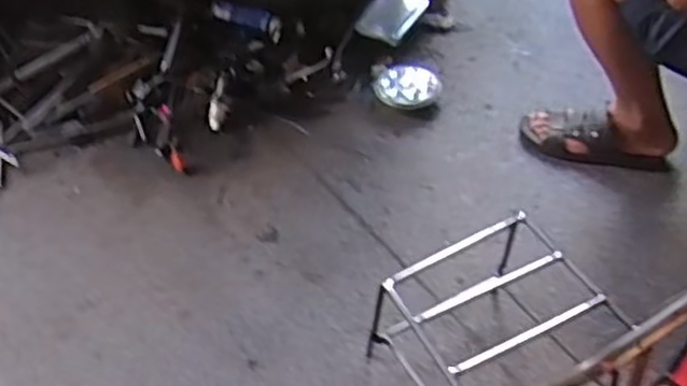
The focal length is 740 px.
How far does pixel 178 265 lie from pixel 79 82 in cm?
51.7

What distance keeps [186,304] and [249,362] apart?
0.528 ft

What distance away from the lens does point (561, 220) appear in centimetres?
125.8

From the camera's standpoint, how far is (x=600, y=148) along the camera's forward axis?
1321 millimetres

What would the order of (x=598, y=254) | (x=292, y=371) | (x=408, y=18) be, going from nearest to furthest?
(x=292, y=371) < (x=598, y=254) < (x=408, y=18)

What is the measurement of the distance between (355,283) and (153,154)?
49.9 centimetres

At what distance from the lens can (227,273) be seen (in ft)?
4.07

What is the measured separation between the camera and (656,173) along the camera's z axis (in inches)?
51.81

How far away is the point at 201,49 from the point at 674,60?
884mm

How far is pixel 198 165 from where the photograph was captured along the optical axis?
1.41 m

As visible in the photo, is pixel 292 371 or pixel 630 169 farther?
pixel 630 169

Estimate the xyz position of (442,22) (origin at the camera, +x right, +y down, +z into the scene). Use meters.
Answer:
(0.208, -0.365, 1.622)

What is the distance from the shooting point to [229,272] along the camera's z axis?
124.0 cm

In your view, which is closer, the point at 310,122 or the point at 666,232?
the point at 666,232

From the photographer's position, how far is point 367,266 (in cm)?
123.8

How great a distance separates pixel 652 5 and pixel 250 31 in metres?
0.79

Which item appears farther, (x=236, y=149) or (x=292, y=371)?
(x=236, y=149)

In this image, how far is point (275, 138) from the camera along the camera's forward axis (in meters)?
1.47

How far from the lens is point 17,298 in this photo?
1.22 m

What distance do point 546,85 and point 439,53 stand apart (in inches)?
8.90

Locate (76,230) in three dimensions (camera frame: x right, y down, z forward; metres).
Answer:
(-0.482, 0.068, 1.305)

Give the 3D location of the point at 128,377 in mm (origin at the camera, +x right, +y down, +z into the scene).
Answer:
(-338, 292, 1135)

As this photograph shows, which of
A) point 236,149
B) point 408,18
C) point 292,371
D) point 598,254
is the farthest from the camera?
point 408,18
